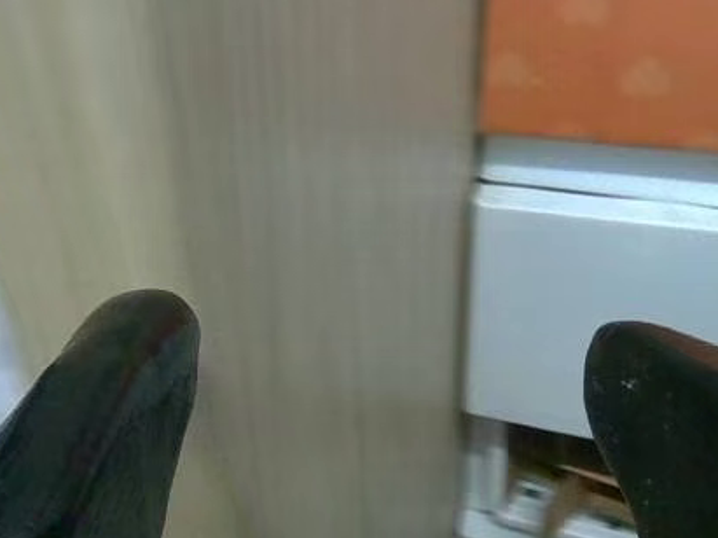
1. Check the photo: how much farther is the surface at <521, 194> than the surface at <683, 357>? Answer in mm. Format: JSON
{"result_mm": 285}
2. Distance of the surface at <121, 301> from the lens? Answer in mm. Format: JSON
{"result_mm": 92}
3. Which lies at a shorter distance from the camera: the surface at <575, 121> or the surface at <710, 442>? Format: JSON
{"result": "surface at <710, 442>"}
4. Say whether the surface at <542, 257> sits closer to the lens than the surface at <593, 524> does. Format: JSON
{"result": true}
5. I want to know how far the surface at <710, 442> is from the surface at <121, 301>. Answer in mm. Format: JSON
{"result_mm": 71}
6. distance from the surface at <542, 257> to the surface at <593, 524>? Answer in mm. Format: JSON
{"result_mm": 226}
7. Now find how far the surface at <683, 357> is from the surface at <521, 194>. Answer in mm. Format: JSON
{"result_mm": 293}
